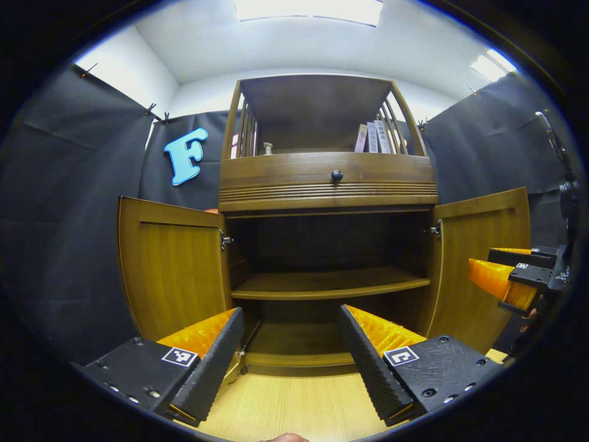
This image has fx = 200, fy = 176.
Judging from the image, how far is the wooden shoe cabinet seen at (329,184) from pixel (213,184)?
~622 millimeters
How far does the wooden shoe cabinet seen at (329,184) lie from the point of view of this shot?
That's 408 millimeters.
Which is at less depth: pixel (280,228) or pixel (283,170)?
It looks like pixel (283,170) is nearer.
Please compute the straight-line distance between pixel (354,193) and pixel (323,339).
Around 545 millimeters.
